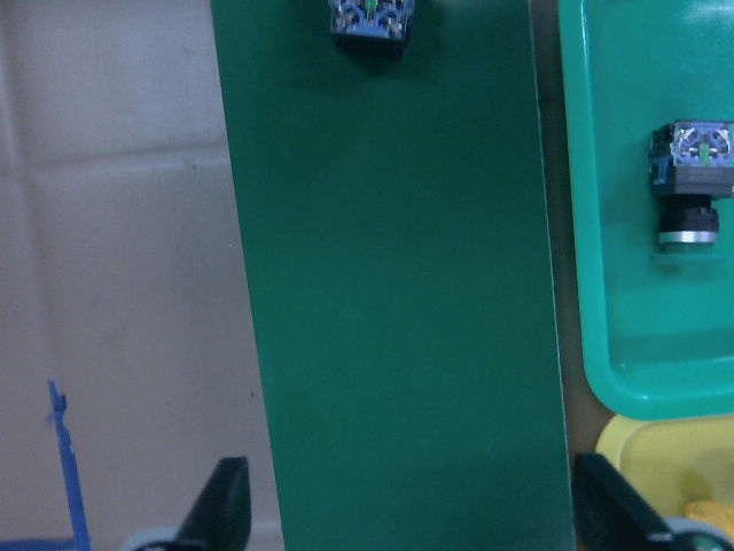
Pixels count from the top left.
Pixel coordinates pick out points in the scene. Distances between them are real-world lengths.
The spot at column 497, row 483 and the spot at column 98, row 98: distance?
That's roughly 12.8 inches.
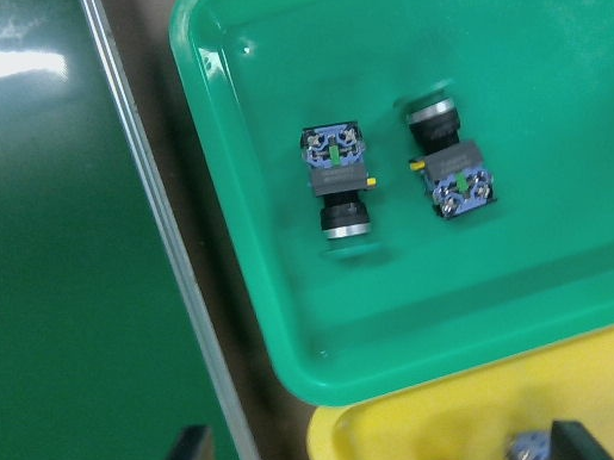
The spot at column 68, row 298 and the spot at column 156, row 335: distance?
That's roughly 1.9 inches.
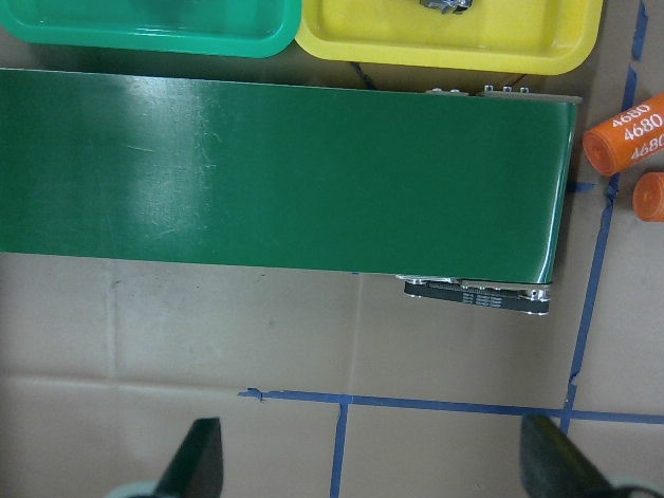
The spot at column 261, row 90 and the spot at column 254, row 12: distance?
That's roughly 4.0 inches.
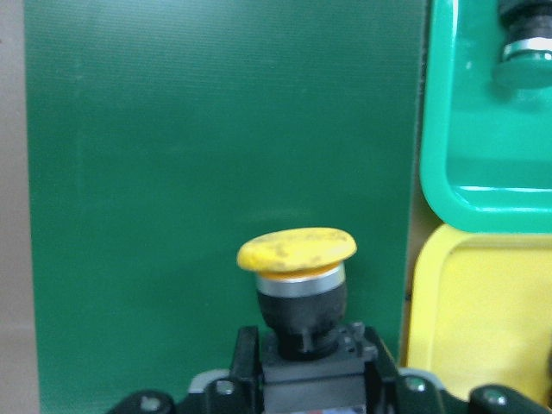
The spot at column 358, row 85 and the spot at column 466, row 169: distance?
That's roughly 4.8 inches.
